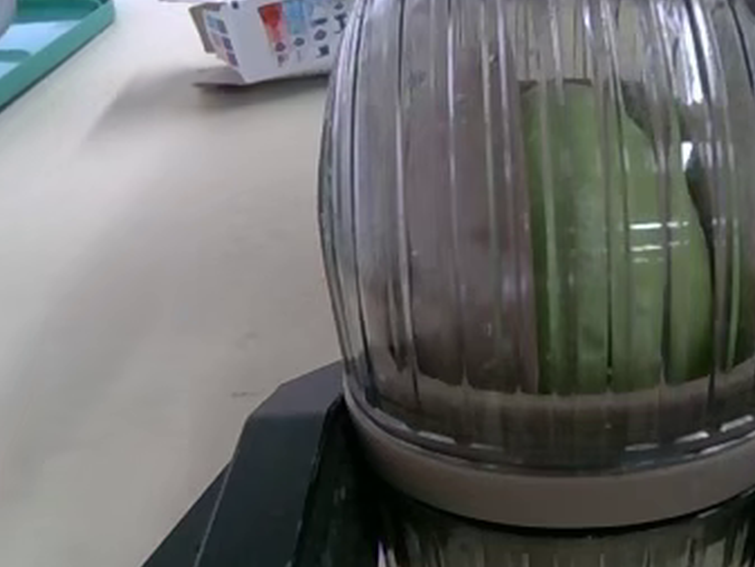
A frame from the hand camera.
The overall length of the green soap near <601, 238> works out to 2 cm.
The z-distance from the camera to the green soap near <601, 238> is 6 cm.
